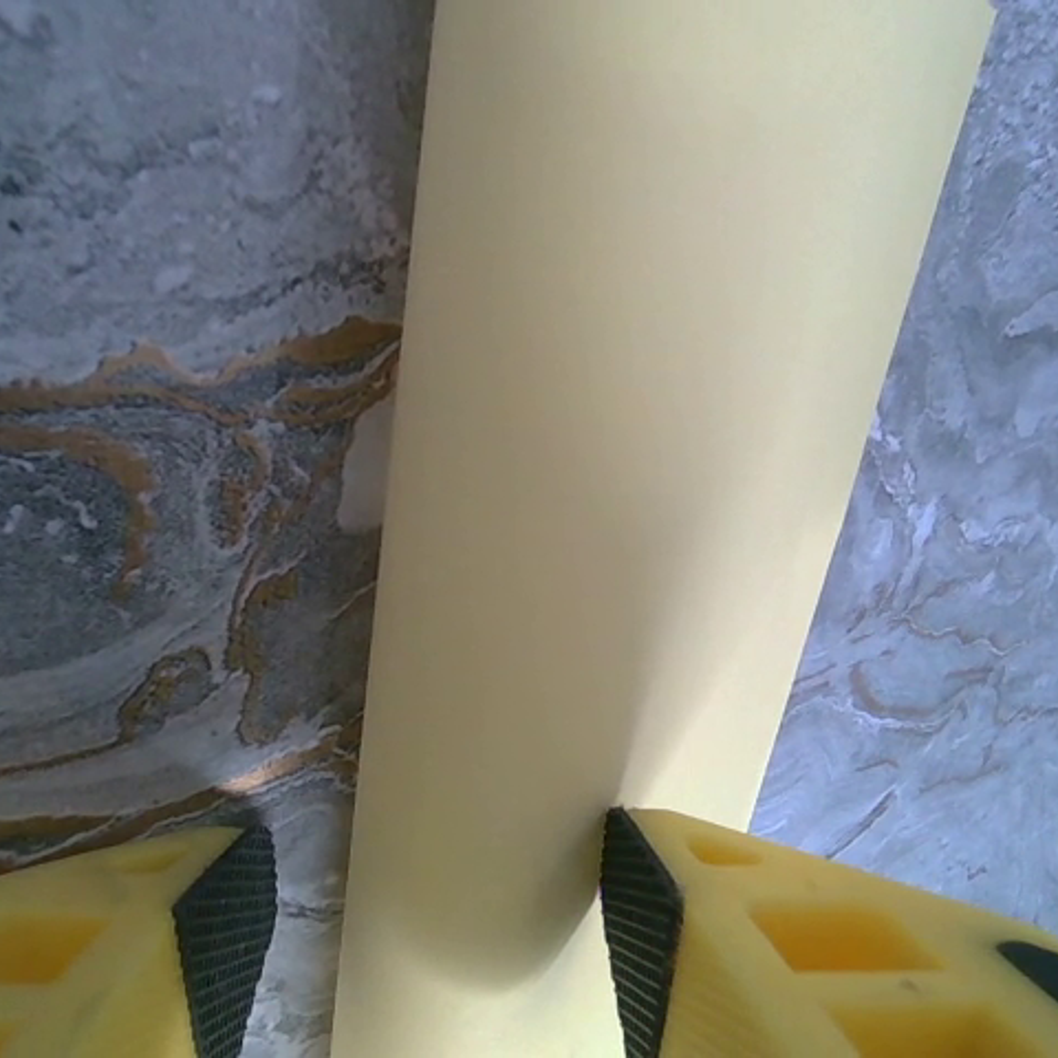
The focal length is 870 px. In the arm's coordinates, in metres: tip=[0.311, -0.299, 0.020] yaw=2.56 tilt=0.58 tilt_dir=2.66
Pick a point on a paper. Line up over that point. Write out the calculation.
Paper: pixel (646, 441)
Spot straight below the gripper: (411, 839)
Offset right in the image ≈ 0.024 m
Offset up in the image ≈ 0.043 m
Image right, in the arm's axes = (cos(yaw), sin(yaw)) = (cos(2.56), sin(2.56)) = (-0.836, 0.549)
Image up, in the arm's axes = (-sin(yaw), cos(yaw)) = (-0.549, -0.836)
Move = offset right × image right + offset up × image up = 0.024 × (-0.836, 0.549) + 0.043 × (-0.549, -0.836) = (-0.044, -0.023) m
Goal = tip + move = (0.311, -0.299) + (-0.044, -0.023) = (0.267, -0.322) m
Distance to move = √((-0.044)² + (-0.023)²) = 0.050 m
Lined up already (within 0.02 m)? 0.050 ≥ 0.02, so no
